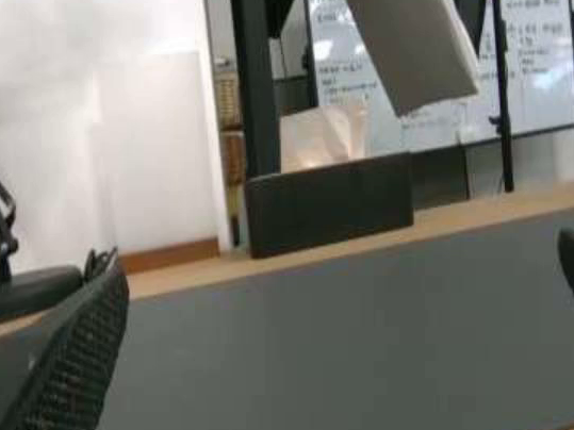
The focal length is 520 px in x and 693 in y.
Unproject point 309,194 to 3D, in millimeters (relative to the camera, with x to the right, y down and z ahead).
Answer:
(30, -21, 689)

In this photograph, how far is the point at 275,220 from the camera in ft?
2.234

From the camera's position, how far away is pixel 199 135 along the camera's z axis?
2.544 feet

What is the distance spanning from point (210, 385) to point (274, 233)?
0.336 meters

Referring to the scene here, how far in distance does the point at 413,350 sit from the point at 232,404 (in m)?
0.126

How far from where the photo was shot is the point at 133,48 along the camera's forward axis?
0.805 m

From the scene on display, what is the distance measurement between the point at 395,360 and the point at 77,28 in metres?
0.654

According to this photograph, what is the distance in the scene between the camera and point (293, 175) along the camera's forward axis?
0.675 meters

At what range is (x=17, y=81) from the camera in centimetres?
77.2

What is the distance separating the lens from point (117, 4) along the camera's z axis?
798 millimetres

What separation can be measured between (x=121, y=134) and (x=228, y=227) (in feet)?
0.621

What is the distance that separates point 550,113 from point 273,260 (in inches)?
71.11

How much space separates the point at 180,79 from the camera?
2.510 ft

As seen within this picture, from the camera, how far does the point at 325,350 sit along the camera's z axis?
14.88 inches

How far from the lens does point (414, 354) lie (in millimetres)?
348

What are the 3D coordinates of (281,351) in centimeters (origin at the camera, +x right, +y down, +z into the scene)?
(-0.4, 7.6, 38.8)

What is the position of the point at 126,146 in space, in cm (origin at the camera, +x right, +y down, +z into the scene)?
(-24.0, -7.7, 78.1)

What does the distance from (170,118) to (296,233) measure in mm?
239
